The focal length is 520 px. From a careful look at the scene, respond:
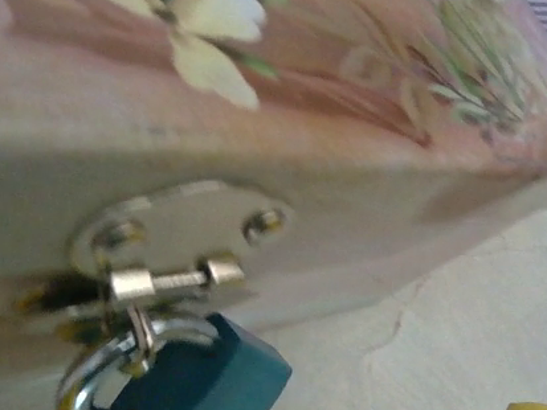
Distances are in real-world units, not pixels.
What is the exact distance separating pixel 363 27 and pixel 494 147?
0.03m

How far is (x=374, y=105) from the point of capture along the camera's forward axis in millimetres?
67

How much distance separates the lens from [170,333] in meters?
0.07

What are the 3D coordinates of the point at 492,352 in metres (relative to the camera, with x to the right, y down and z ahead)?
(0.086, 0.058, 0.195)

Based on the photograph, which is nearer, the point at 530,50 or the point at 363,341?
the point at 530,50

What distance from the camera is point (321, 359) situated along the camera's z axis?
148 mm

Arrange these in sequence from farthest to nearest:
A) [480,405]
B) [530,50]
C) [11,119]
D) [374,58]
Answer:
[480,405] → [530,50] → [374,58] → [11,119]

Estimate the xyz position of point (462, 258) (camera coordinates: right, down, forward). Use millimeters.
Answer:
(82, 23, 217)

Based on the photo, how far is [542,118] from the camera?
10.3cm

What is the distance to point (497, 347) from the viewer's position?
0.20 m

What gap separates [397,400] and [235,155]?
0.13m

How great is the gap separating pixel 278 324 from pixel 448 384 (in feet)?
0.24

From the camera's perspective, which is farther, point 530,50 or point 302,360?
point 302,360

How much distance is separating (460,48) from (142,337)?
7.4 cm

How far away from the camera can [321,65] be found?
65 mm

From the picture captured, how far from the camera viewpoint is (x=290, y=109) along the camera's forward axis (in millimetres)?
57

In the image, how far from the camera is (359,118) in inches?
2.50

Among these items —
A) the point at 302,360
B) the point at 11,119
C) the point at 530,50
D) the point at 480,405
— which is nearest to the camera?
the point at 11,119

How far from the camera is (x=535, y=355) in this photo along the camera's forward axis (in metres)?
0.21

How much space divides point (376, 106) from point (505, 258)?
19.9 centimetres

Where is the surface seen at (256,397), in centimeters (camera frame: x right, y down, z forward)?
(-0.3, 3.1, 8.3)

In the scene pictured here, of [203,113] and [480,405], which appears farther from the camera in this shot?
[480,405]

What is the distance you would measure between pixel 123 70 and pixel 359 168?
2.8 cm
